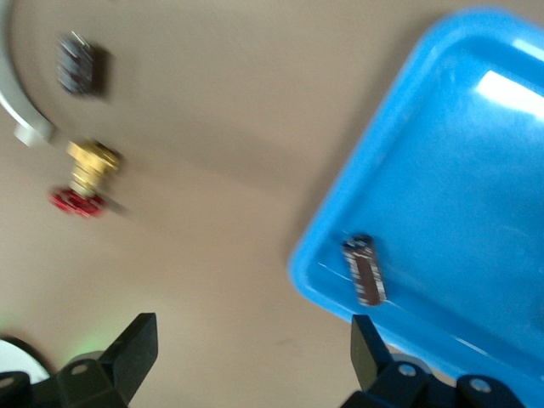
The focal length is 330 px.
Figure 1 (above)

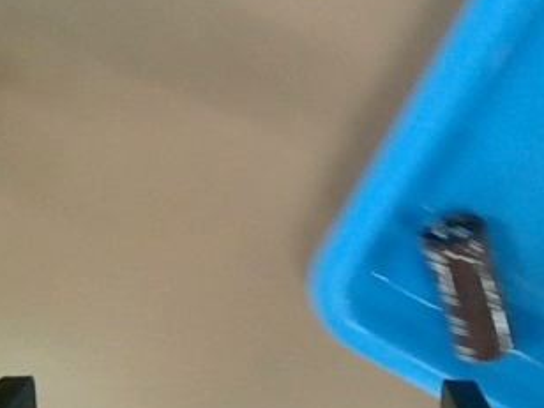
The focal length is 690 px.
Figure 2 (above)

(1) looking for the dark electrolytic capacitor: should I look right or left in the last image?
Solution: right
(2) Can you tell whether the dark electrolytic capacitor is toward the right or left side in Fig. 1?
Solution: right
